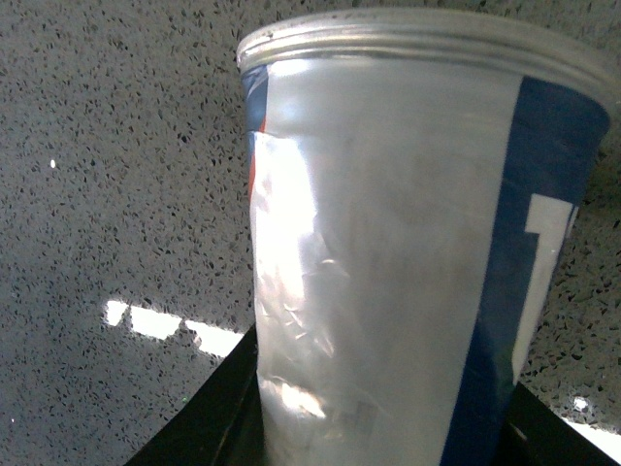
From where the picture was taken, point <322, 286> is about 67 millimeters away.
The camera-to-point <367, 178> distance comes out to 64 millimeters.
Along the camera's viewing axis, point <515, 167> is 62 millimeters out.
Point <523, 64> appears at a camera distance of 62 millimeters.
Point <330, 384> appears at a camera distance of 66 millimeters.
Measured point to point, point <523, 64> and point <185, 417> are 80 millimeters apart.
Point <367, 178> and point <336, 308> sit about 23 millimeters from each other.
